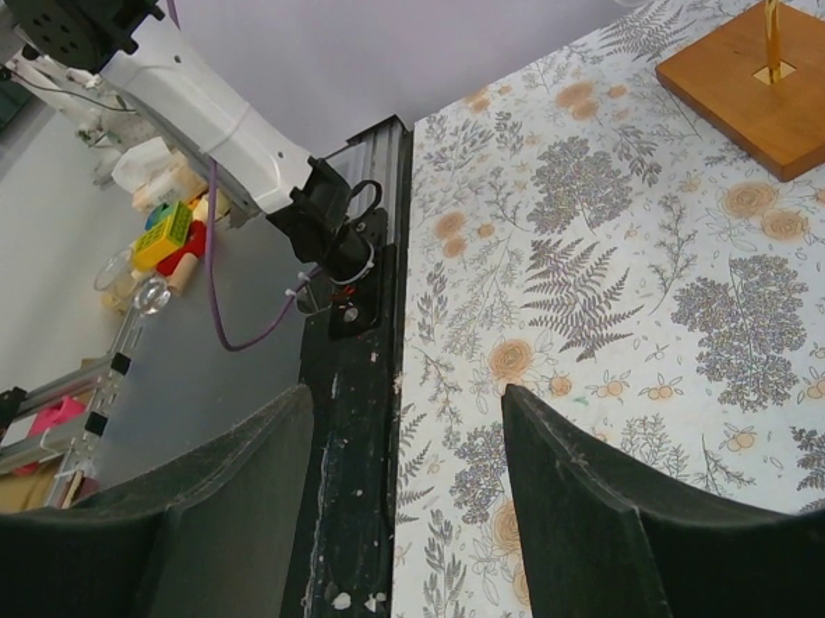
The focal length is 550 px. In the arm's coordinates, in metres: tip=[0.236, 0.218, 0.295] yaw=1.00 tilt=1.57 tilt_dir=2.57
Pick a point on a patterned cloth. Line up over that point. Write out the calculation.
Patterned cloth: pixel (612, 264)
Spot straight below the gripper: (633, 613)
Error right in the picture ≈ 0.050 m (measured in the arm's xy plane; from this camera angle, the point appears left of the landing spot)
Error up in the picture ≈ 0.277 m
Picture right, in the arm's axes = (cos(yaw), sin(yaw)) = (cos(1.00), sin(1.00)) = (0.540, 0.841)
Picture up, in the arm's axes = (-sin(yaw), cos(yaw)) = (-0.841, 0.540)
Move = error right * picture right + error up * picture up = 0.050 * (0.540, 0.841) + 0.277 * (-0.841, 0.540) = (-0.206, 0.192) m
Target = tip + move = (0.236, 0.218) + (-0.206, 0.192) = (0.030, 0.410) m
Distance to move = sqrt((-0.206)^2 + 0.192^2) = 0.282 m
Lined up before moving (within 0.02 m)? 0.282 >= 0.02, so no
